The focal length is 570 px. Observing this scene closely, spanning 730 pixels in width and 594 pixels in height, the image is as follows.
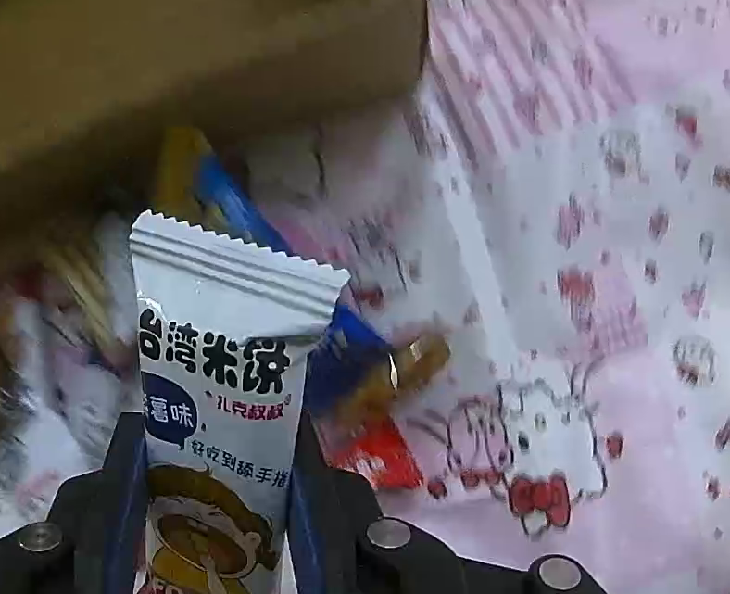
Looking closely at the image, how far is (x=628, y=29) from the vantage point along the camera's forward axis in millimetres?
214

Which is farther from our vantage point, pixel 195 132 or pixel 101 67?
pixel 101 67

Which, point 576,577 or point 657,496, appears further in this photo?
point 657,496

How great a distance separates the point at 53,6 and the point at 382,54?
204mm

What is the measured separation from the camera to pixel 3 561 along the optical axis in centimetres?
6.0

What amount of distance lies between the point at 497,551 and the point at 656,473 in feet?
0.21

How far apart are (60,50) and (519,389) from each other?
274 millimetres

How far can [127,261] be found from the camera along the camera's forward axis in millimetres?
205

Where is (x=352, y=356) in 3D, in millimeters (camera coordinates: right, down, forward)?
(-4, 20, 189)

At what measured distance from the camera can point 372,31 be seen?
0.537 feet

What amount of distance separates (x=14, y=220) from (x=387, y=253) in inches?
6.66

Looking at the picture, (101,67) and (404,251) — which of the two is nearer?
(404,251)

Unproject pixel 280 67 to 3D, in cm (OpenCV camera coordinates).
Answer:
(-2.4, -7.1, 16.5)

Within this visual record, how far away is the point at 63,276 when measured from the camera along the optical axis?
0.23 meters

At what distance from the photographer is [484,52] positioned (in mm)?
229

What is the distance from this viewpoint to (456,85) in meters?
0.23

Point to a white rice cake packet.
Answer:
(223,382)

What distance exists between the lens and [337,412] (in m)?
0.20
